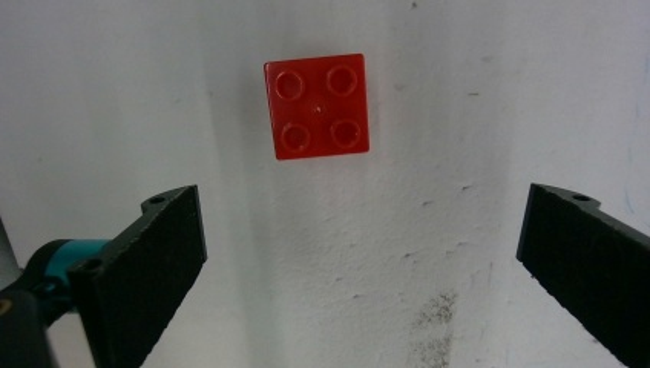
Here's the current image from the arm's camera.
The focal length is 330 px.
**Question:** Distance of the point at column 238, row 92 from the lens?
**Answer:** ~143 millimeters.

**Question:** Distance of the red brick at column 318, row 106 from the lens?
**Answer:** ~104 millimeters.

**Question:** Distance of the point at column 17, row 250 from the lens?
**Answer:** ~161 millimeters.

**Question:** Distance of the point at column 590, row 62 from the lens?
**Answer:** ~143 millimeters.

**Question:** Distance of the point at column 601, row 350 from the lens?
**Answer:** ~187 millimeters.

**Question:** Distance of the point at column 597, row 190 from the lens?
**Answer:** ~160 millimeters.

